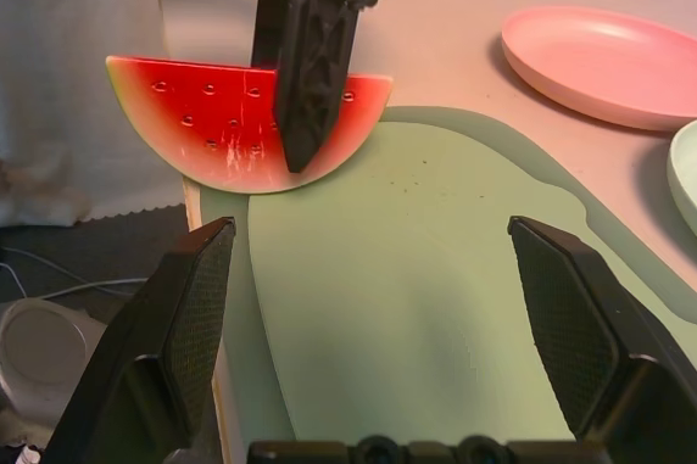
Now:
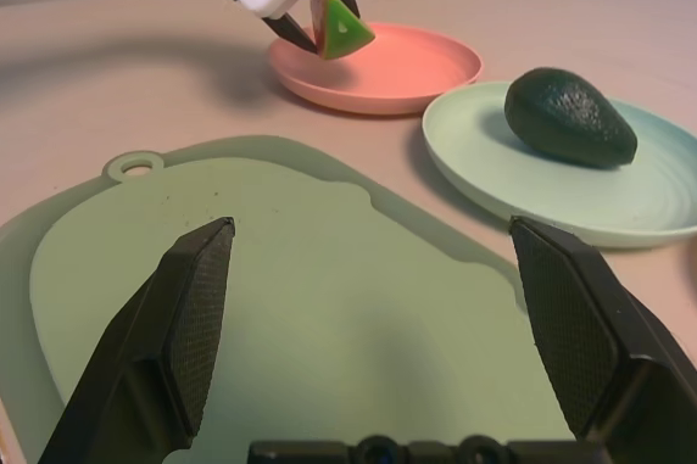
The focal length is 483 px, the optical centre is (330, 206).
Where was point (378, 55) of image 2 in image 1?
[628, 59]
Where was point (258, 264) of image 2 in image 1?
[453, 245]
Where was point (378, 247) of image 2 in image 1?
hidden
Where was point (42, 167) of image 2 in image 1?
hidden
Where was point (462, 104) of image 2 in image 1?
out of view
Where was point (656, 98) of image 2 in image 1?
out of view
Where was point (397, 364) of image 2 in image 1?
hidden
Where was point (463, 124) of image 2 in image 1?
out of view
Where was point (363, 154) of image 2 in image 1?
[587, 163]
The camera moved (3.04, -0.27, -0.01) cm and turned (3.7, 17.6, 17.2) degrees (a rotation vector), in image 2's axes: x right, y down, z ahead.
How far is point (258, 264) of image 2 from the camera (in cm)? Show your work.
Match in image 1: (453, 245)
Lens distortion: small
With the camera's turn undone = (453, 245) rotated by (-3.7, -17.6, -17.2) degrees = (315, 259)
Shift in x = 315 - 258 = 57 px
Pixels from centre = 315 - 330 = -15 px
Depth = (focal length · move right - pixels from centre · move ahead) / shift = (483 · 3.04 - (-15) · (-0.01)) / 57 = (1468.32 - 0.15) / 57 = 1468.17 / 57 = 25.8 cm
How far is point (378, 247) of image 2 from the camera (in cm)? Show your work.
Match in image 1: hidden, so can't triangulate
Depth ≈ 27.2 cm
